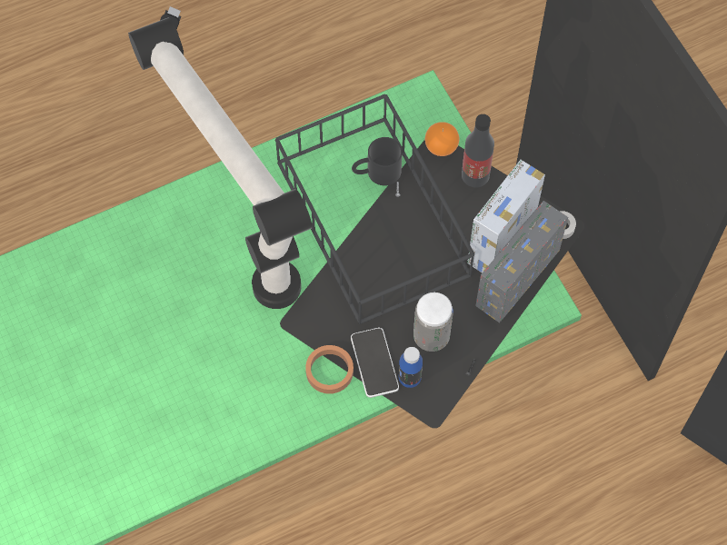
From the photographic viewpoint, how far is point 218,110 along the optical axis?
2.922m

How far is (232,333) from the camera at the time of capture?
3234mm

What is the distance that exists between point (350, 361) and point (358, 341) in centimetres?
5.5

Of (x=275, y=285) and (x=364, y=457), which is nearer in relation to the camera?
(x=275, y=285)

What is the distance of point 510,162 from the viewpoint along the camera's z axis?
4188 mm

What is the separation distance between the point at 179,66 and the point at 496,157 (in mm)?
1410

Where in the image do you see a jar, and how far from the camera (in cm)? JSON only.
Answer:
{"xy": [433, 322], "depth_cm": 309.1}

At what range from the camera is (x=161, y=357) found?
321.1cm

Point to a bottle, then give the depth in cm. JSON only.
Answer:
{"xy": [478, 153], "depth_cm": 324.7}

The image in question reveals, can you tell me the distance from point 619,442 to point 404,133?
3.429ft

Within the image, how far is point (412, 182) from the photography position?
11.093 feet

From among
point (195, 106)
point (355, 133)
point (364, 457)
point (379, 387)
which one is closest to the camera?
point (195, 106)

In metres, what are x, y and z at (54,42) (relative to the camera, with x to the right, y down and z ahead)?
(-0.845, -0.631, 4.342)

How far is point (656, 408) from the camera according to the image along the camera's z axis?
390.0 cm

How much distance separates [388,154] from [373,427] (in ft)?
2.609

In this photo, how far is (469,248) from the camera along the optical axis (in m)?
3.196

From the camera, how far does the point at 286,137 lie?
10.855 ft

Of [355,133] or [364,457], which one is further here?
[364,457]

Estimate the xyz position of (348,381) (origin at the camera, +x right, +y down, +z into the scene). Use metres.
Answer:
(-0.030, 0.219, 3.172)
